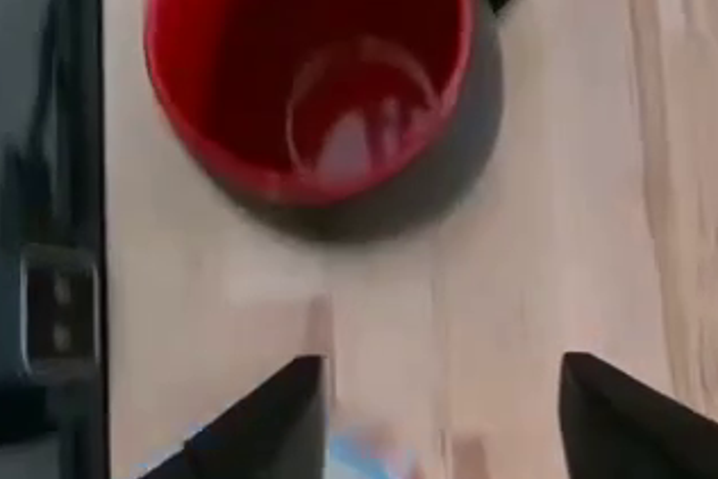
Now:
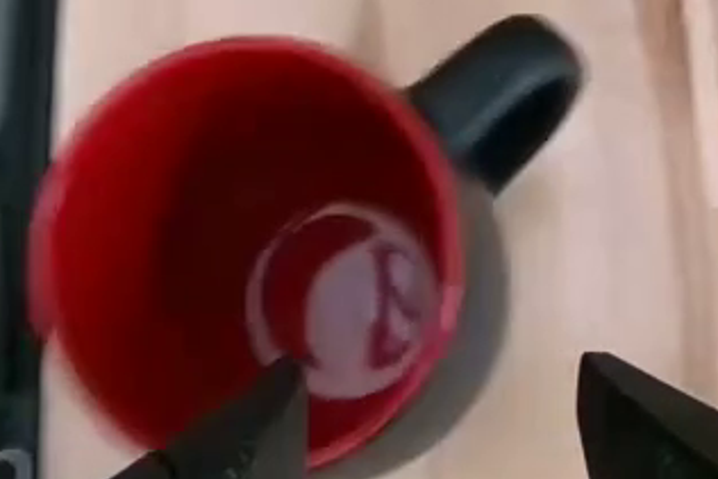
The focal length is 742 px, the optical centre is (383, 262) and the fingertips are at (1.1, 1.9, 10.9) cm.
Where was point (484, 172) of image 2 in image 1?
out of view
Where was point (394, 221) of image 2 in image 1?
[406, 52]
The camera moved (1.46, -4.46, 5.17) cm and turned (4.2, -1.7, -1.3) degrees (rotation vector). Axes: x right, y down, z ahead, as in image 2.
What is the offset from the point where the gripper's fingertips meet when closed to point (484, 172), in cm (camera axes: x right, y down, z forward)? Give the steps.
Same point in image 1: out of view, so can't triangulate
Estimated depth ≈ 17.7 cm
Right of the camera = (x - centre x) * depth / focal length = (484 - 383) * 17.7 / 742 = 2.4 cm
Down from the camera = (y - centre y) * depth / focal length = (172 - 262) * 17.7 / 742 = -2.1 cm
Offset = (right, down, depth) - fingertips = (2.4, -2.1, 17.7) - (1.1, 1.9, 10.9) = (1.3, -4.0, 6.8) cm
Between the fingers? no
